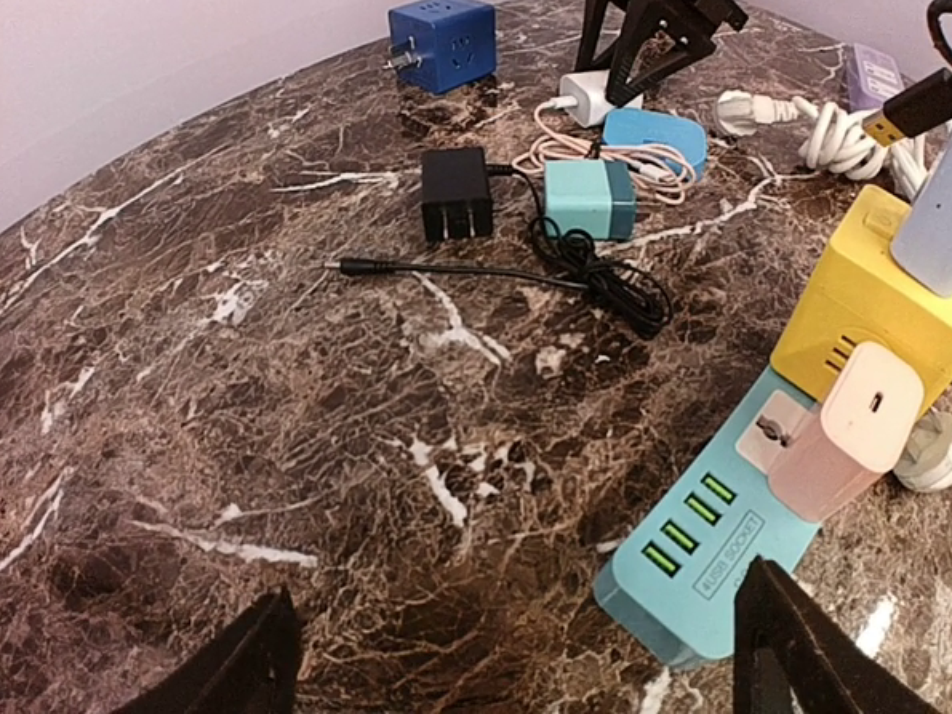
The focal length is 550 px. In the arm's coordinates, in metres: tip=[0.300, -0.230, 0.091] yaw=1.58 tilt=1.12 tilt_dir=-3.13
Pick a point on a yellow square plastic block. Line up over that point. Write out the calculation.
Yellow square plastic block: pixel (861, 298)
Spot straight below the gripper: (493, 665)
Offset right in the image ≈ 0.116 m
Offset up in the image ≈ 0.078 m
Image right, in the arm's axes = (cos(yaw), sin(yaw)) = (cos(1.58), sin(1.58)) = (-0.009, 1.000)
Image up, in the arm's axes = (-sin(yaw), cos(yaw)) = (-1.000, -0.009)
Move = offset right · image right + offset up · image up = 0.116 · (-0.009, 1.000) + 0.078 · (-1.000, -0.009) = (-0.079, 0.115) m
Target = tip + move = (0.300, -0.230) + (-0.079, 0.115) = (0.221, -0.115) m
Distance to move = √((-0.079)² + 0.115²) = 0.140 m
Lined up before moving (within 0.02 m)? 0.140 ≥ 0.02, so no
